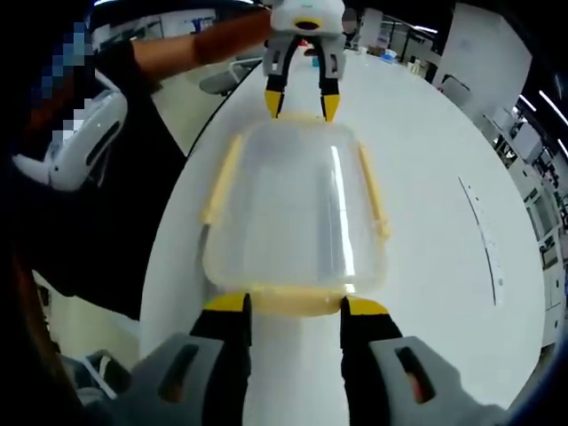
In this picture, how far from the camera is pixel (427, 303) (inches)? 6.8 inches.
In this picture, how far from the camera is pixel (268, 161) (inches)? 10.8 inches.
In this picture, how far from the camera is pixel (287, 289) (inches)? 4.7 inches.
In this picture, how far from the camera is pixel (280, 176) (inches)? 10.4 inches.
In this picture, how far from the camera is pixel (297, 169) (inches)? 10.6 inches.
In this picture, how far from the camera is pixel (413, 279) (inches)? 7.6 inches.
